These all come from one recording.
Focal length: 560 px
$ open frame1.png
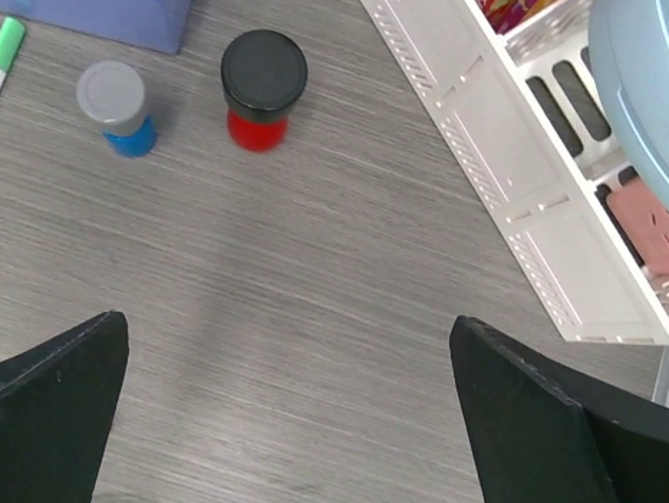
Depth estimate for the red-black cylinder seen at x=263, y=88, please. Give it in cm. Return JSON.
{"result_cm": 26.3}
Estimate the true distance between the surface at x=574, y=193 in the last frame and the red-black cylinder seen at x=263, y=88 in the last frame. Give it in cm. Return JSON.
{"result_cm": 15.6}
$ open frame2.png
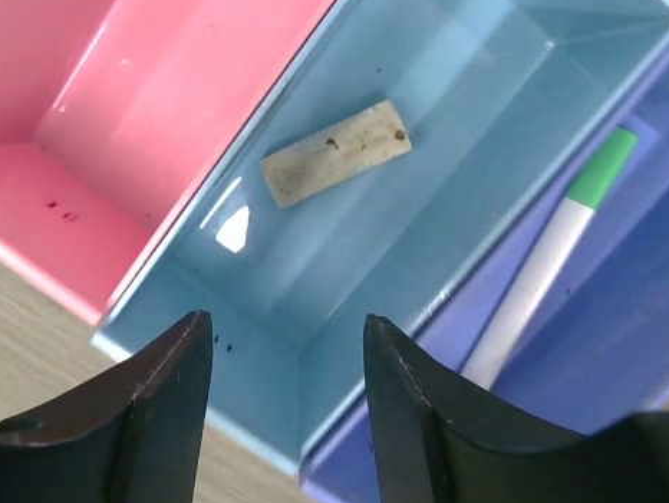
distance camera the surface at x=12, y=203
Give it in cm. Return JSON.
{"result_cm": 17.0}
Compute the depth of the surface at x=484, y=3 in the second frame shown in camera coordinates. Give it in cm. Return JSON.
{"result_cm": 20.7}
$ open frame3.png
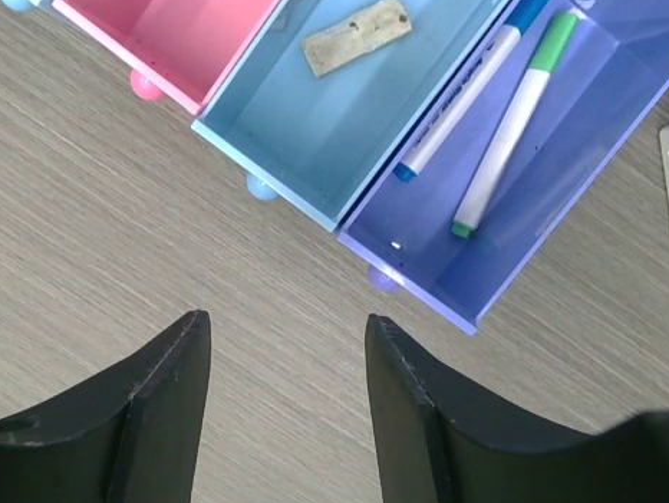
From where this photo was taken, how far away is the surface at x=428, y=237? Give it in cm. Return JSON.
{"result_cm": 31.3}
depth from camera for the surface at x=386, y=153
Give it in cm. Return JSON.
{"result_cm": 23.9}
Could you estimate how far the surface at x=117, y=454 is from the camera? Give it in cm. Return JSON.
{"result_cm": 6.9}
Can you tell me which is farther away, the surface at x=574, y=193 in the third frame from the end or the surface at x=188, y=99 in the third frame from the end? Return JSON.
{"result": "surface at x=188, y=99 in the third frame from the end"}
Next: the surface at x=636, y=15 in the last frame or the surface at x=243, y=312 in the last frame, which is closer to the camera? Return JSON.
{"result": "surface at x=636, y=15 in the last frame"}
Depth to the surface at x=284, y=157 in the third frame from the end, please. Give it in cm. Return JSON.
{"result_cm": 33.8}
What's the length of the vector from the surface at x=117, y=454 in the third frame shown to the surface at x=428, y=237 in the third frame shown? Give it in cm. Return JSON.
{"result_cm": 25.8}
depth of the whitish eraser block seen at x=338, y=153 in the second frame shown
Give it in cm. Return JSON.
{"result_cm": 20.6}
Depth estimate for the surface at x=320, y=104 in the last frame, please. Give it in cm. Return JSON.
{"result_cm": 30.0}
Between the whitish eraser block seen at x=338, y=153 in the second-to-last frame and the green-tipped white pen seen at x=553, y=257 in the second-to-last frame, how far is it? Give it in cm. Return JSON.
{"result_cm": 9.2}
